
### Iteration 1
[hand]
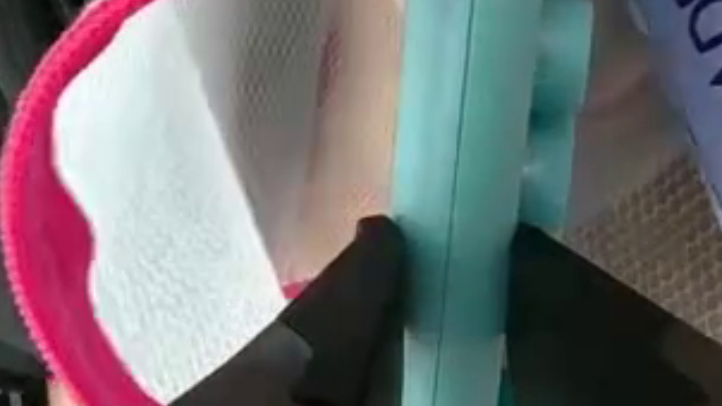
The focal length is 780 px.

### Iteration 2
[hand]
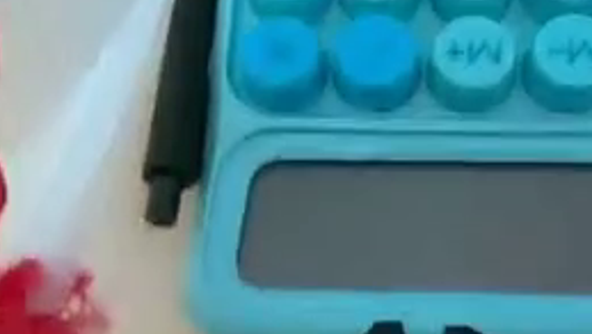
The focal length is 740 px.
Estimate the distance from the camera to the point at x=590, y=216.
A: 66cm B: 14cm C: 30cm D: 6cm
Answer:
B
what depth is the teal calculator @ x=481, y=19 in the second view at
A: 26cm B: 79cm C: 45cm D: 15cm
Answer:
D
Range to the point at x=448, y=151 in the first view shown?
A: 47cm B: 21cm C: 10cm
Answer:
C
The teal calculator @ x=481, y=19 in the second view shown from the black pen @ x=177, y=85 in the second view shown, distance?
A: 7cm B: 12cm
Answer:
A
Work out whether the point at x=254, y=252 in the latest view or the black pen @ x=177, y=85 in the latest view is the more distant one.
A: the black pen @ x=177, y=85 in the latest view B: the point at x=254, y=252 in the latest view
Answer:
A
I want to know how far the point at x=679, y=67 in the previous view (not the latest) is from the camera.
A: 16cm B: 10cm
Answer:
A
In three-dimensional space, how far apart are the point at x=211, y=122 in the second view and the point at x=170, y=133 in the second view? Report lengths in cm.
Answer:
1cm
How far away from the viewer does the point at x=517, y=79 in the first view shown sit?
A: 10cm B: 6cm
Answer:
A
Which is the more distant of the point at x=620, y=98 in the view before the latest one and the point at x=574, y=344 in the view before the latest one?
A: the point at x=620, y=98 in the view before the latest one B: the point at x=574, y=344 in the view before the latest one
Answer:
A
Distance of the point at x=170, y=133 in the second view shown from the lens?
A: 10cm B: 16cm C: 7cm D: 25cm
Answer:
B
